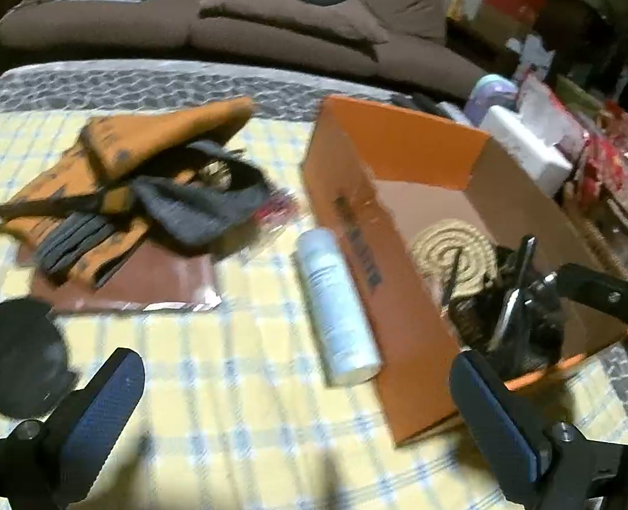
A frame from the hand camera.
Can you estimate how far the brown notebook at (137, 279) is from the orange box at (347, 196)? 166 millimeters
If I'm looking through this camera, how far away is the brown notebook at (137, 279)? 231 millimeters
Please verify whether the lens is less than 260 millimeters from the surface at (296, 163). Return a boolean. false
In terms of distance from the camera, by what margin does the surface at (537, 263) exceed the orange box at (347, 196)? 82 millimeters
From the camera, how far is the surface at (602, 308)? 140 millimeters
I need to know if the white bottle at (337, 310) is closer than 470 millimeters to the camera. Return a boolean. true
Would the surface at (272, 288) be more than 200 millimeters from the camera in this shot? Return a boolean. true
